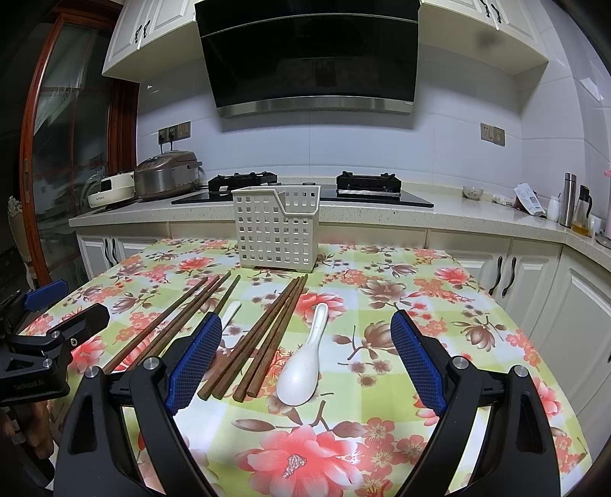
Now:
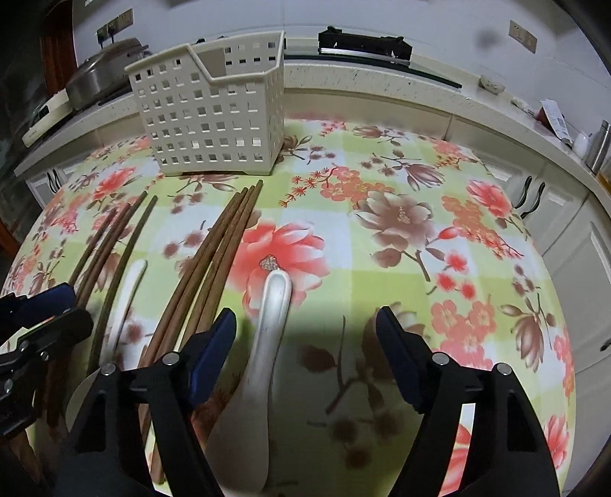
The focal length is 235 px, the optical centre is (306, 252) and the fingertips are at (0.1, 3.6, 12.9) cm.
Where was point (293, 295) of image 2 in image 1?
[328, 317]
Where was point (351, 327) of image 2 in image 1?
[358, 329]
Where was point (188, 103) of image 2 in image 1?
[269, 224]
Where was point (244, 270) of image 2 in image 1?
[302, 309]
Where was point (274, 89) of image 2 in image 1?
[315, 222]
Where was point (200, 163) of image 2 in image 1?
[269, 261]
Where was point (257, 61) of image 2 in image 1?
[305, 203]
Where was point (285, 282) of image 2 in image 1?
[325, 309]
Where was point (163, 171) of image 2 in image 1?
[241, 263]
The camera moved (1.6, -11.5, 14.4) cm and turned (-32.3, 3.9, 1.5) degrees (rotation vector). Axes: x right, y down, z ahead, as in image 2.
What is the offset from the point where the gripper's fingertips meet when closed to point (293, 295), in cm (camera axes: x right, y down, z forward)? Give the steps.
In image 1: (328, 317)
Lens distortion: small
With the camera's turn undone = (328, 317) rotated by (32.3, -3.9, -1.5) degrees = (312, 180)
Disparity in y = 180 - 295 = -115 px
Pixels from centre = 180 - 252 = -72 px
Depth = (focal length × move down - pixels from centre × move ahead) / disparity = (235 × (-11.5) - (-72) × 14.4) / (-115) = (-2702.5 - (-1036.8)) / (-115) = -1665.7 / (-115) = 14.5 cm
Right of the camera = (x - centre x) × depth / focal length = (293 - 306) × 14.5 / 235 = -0.8 cm
Down from the camera = (y - centre y) × depth / focal length = (295 - 252) × 14.5 / 235 = 2.7 cm
From the fingertips = (right, down, depth) - fingertips = (-0.8, 2.7, 14.5) - (0.1, 3.6, 12.9) = (-0.9, -0.9, 1.6) cm
Would closing now pinch that exact spot? no
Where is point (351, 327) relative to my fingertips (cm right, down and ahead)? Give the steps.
In image 1: (358, 329)
Lens distortion: small
With the camera's turn undone = (358, 329) rotated by (32.3, -3.9, -1.5) degrees = (340, 191)
Disparity in y = 191 - 327 = -136 px
Pixels from centre = 191 - 252 = -61 px
Depth = (focal length × move down - pixels from centre × move ahead) / disparity = (235 × (-11.5) - (-61) × 14.4) / (-136) = (-2702.5 - (-878.4)) / (-136) = -1824.1 / (-136) = 13.4 cm
Right of the camera ≈ 2.7 cm
Down from the camera ≈ 4.5 cm
From the fingertips = (right, down, depth) - fingertips = (2.7, 4.5, 13.4) - (0.1, 3.6, 12.9) = (2.6, 0.9, 0.5) cm
Would closing now pinch that exact spot? maybe
